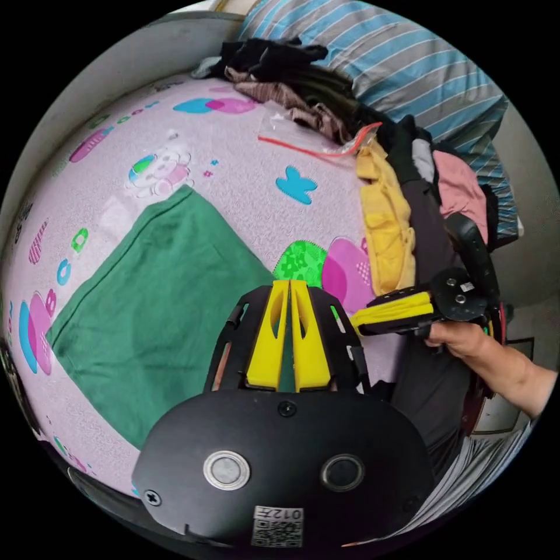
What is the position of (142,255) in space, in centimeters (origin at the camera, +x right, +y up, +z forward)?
(-19.2, 4.0, 17.2)

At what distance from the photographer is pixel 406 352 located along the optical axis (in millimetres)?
258

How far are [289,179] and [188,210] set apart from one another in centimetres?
20.4

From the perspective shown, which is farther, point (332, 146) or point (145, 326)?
point (332, 146)

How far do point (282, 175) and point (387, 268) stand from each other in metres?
0.282

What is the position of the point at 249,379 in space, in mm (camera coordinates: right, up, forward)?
(-14, -40, 62)

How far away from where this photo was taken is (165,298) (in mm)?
175

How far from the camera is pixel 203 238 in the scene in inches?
7.91

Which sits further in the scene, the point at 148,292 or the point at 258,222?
the point at 258,222

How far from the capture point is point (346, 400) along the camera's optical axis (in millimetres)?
48

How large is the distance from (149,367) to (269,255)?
0.232 m

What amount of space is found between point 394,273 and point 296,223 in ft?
0.701

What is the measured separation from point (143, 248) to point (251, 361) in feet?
0.733

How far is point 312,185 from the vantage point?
310 mm

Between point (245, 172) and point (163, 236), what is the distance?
0.617 ft

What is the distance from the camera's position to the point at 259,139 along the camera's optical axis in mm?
290

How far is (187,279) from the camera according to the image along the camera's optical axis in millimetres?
188

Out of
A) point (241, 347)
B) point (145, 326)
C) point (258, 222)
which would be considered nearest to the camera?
point (241, 347)

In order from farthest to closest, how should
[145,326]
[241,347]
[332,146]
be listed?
[332,146] → [145,326] → [241,347]

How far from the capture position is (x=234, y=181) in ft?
0.821

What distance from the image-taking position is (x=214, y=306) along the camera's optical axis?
0.194 metres

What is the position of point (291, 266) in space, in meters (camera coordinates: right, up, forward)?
(0.013, 0.028, 0.256)

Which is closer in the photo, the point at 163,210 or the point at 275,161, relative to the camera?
the point at 163,210
